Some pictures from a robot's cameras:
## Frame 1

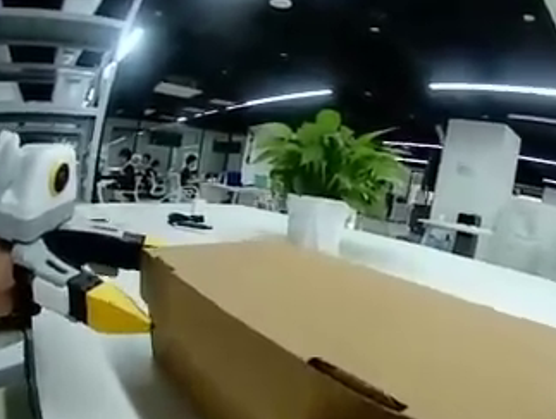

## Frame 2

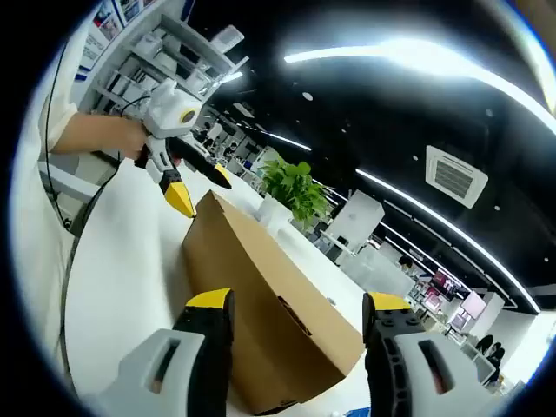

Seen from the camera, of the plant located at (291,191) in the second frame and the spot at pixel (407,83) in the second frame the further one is the spot at pixel (407,83) in the second frame.
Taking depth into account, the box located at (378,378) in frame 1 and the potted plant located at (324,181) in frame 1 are 738 mm apart.
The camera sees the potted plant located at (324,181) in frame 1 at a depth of 823 mm.
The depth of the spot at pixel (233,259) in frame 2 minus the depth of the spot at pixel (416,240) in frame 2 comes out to -4345 mm.
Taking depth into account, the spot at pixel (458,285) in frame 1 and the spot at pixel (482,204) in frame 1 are 5162 mm apart.
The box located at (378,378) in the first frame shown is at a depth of 98 mm.
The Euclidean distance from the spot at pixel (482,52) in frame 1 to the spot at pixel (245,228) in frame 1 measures 3123 mm.
